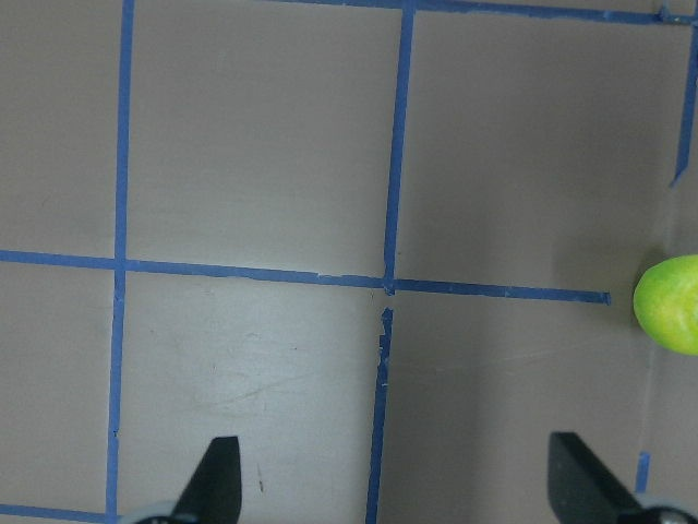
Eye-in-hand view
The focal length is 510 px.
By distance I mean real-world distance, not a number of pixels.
Euclidean the spot at pixel column 269, row 94–the spot at pixel column 485, row 492: 40.4 cm
the spot at pixel column 485, row 492 z-depth: 46.0 cm
the spot at pixel column 131, row 255 depth: 45.1 cm
